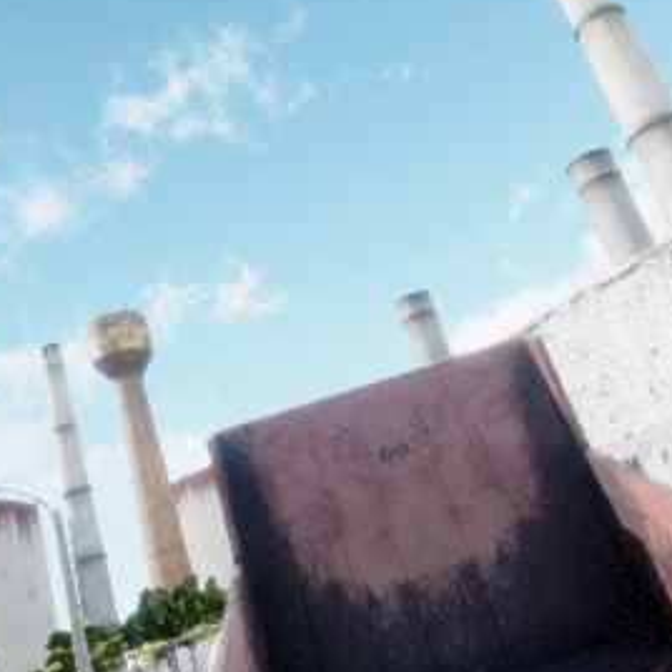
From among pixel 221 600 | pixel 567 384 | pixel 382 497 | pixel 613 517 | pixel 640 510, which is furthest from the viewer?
pixel 221 600

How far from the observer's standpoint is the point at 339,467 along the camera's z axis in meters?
7.18

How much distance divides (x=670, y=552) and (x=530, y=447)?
67.3 inches

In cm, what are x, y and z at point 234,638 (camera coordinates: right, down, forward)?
(-66, 194, 532)

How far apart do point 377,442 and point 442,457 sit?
0.59 m

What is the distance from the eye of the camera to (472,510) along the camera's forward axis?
6.98 m

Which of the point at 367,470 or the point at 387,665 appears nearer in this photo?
the point at 387,665

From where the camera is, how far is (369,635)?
6.68 meters

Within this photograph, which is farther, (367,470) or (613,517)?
(367,470)

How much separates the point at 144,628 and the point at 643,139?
47.1 m

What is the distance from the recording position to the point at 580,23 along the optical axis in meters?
36.5

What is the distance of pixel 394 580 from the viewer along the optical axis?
6.82m

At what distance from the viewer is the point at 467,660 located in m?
6.57

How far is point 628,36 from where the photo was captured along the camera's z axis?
117ft

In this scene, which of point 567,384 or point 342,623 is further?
point 567,384

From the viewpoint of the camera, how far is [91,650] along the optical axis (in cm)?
5429

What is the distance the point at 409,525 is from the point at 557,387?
5.70ft

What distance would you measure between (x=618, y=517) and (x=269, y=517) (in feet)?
9.41

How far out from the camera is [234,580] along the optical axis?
20.4 feet

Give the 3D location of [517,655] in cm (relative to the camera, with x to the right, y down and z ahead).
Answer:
(144, 251, 655)

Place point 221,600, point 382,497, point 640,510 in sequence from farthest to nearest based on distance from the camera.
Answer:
1. point 221,600
2. point 382,497
3. point 640,510

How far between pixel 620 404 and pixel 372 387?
28.8 feet

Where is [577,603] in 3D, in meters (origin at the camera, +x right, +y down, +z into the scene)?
(1.95, 2.14, 6.67)
